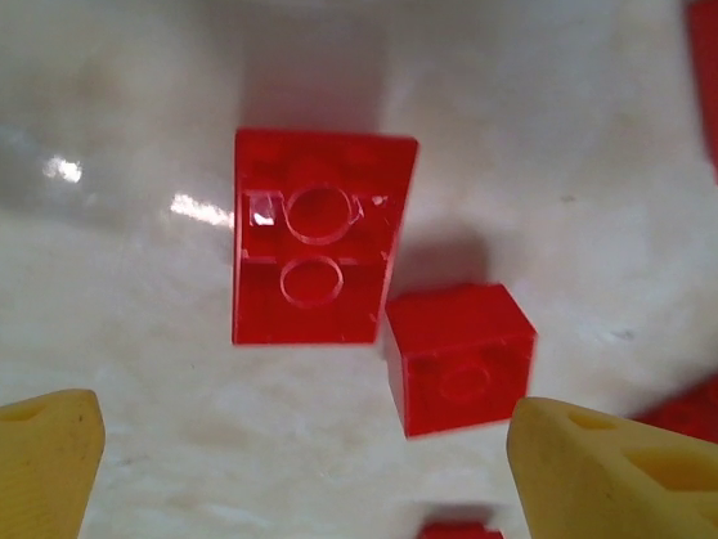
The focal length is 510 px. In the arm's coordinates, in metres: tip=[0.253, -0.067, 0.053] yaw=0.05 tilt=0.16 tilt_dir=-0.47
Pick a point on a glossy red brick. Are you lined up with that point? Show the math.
Glossy red brick: at (318, 194)
Where the gripper would land: (295, 347)
Gap right in the picture ~ 0.005 m
Gap up in the picture ~ 0.036 m
Picture right, in the arm's axes = (cos(yaw), sin(yaw)) = (cos(0.05), sin(0.05)) = (0.999, 0.050)
Picture up, in the arm's axes = (-sin(yaw), cos(yaw)) = (-0.050, 0.999)
Move = gap right * picture right + gap up * picture up = 0.005 * (0.999, 0.050) + 0.036 * (-0.050, 0.999) = (0.003, 0.036) m
Goal = tip + move = (0.253, -0.067) + (0.003, 0.036) = (0.256, -0.031) m
Distance to move = sqrt(0.003**2 + 0.036**2) = 0.036 m
Lined up (within 0.02 m)? 0.036 >= 0.02, so no
